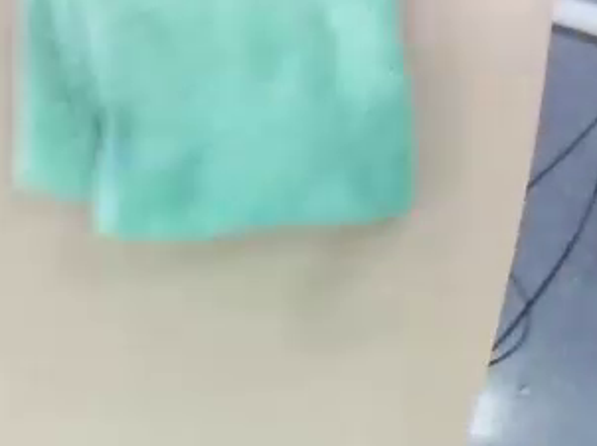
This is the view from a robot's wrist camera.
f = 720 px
What distance separates point 530,373 from the camera?
(a) 1257 millimetres
(b) 2149 millimetres
Answer: a
How far away from the viewer does point 135,103 sit?
(a) 604 millimetres
(b) 327 millimetres
(c) 177 millimetres
(d) 1116 millimetres
Answer: b
Which object has the greater depth, point 546,306 or point 242,206?
(a) point 242,206
(b) point 546,306
Answer: b
Say the depth of point 87,40.
(a) 180 millimetres
(b) 329 millimetres
Answer: b
how far point 267,158 from point 530,373
(a) 748 millimetres
(b) 1076 millimetres
Answer: b
